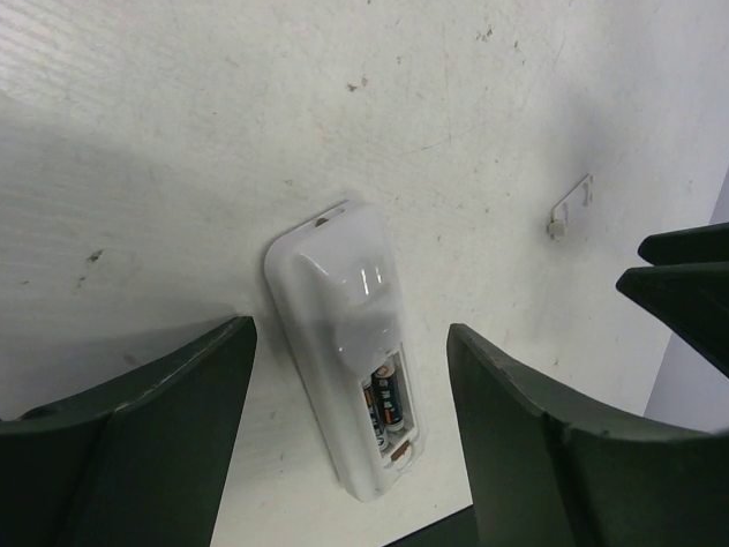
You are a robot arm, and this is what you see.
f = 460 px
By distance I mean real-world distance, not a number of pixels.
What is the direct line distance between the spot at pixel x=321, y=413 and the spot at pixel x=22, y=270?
around 4.4 inches
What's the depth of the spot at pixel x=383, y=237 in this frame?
around 6.6 inches
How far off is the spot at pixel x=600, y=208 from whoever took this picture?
around 13.6 inches
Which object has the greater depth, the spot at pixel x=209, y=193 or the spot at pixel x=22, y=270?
the spot at pixel x=209, y=193
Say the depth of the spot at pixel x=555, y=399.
around 3.3 inches
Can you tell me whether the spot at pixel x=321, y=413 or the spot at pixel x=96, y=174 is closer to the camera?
the spot at pixel x=96, y=174
